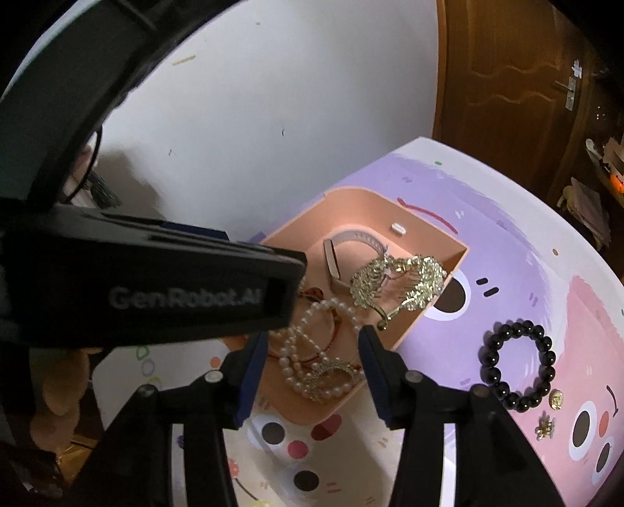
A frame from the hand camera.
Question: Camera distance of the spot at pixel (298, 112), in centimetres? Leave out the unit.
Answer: 68.1

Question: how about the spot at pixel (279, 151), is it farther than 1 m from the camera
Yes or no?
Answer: no

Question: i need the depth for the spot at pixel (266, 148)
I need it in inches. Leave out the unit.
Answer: 27.9

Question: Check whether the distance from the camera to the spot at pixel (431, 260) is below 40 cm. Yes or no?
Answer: yes

